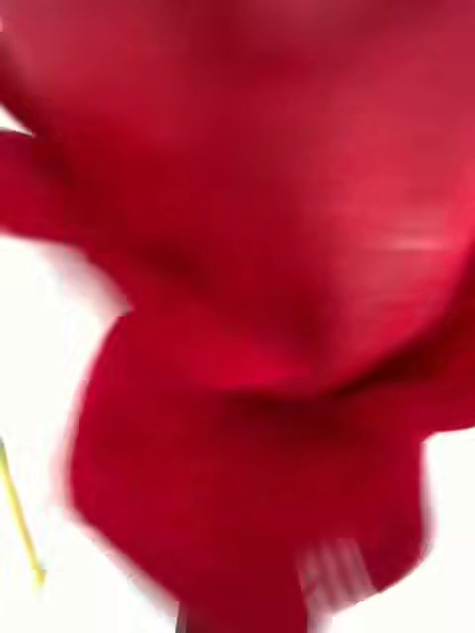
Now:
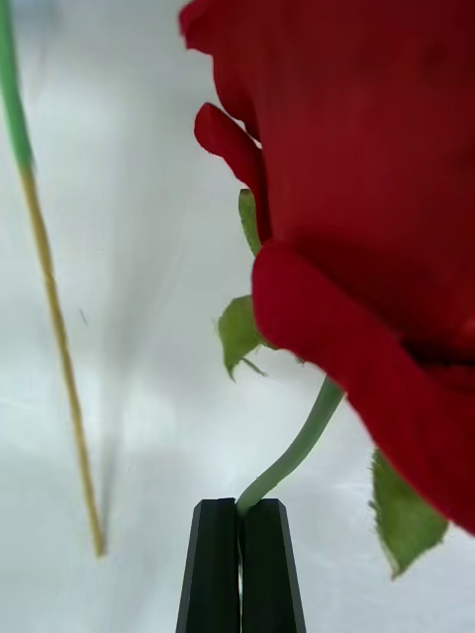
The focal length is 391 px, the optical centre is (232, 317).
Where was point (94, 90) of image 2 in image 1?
out of view
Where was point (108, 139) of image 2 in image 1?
out of view
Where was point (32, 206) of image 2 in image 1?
out of view
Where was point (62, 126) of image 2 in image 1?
out of view
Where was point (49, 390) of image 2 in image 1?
out of view
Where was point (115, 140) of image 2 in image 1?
out of view
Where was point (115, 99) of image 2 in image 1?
out of view
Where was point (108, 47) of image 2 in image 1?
out of view
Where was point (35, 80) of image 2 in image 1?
out of view
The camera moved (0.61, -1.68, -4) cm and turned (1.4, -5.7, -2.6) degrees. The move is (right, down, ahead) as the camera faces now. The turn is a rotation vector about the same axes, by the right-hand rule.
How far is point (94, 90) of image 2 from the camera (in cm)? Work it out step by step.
In image 1: out of view, so can't triangulate
Depth by eye ≈ 11.7 cm
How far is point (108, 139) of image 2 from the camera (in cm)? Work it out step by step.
In image 1: out of view, so can't triangulate
Depth by eye ≈ 12.0 cm
